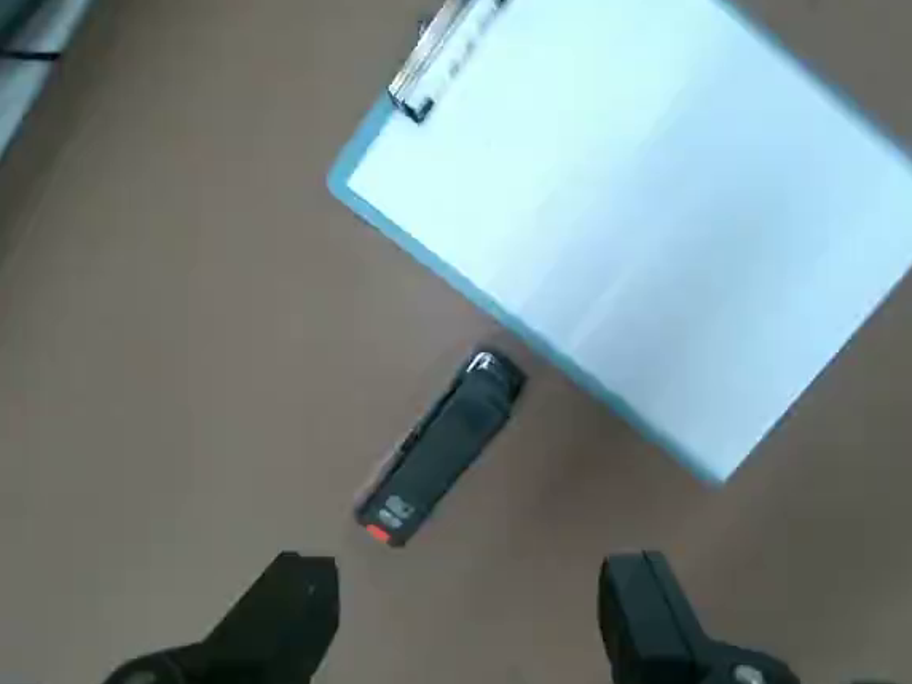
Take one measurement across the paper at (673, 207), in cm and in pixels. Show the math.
Actual size ~ 30.7 cm
Opposite edges: (432, 24), (847, 339)
Size in the image = sqrt((847 - 432)**2 + (339 - 24)**2) = 521 px
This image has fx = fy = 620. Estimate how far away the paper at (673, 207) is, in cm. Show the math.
Distance = focal length * actual size / size in the image = 620 * 30.7 / 521 = 36.5 cm
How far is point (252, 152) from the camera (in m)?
0.367
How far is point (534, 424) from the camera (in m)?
0.389
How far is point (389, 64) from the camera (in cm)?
35.7
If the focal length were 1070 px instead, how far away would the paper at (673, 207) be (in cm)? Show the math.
Distance = focal length * actual size / size in the image = 1070 * 30.7 / 521 = 63.0 cm
